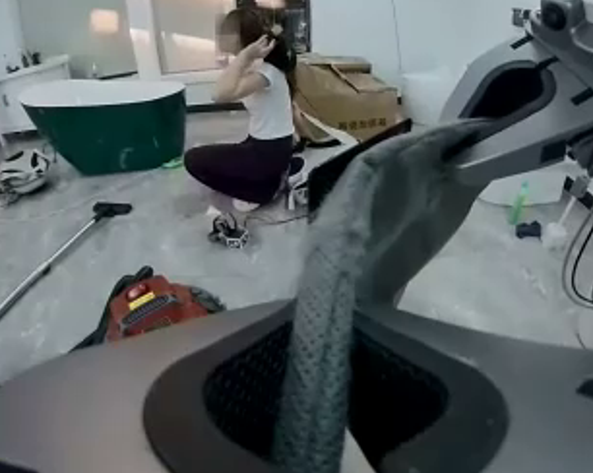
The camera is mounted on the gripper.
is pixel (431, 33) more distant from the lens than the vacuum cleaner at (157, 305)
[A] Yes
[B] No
[A]
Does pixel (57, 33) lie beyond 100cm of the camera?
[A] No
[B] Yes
[B]
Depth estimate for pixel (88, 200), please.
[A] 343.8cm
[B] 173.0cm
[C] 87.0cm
[B]
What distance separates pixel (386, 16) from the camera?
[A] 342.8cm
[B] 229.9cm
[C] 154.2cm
[B]
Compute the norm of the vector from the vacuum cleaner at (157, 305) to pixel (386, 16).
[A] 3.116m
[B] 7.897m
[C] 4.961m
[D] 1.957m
[A]
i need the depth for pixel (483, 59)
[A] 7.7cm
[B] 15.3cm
[B]
